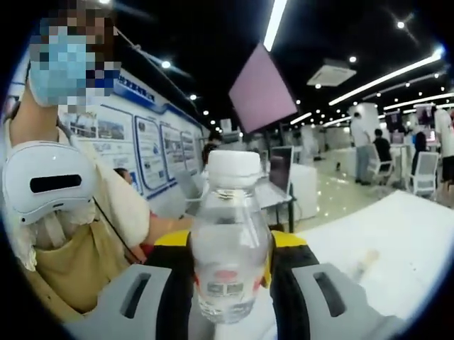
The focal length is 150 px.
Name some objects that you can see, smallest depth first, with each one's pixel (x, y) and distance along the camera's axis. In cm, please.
computer monitor: [259, 96], 67.0 cm
computer monitor: [281, 159], 75.1 cm
blue white wall poster: [135, 129], 170.2 cm
white desk: [303, 178], 187.5 cm
white ceiling air conditioner: [330, 76], 212.2 cm

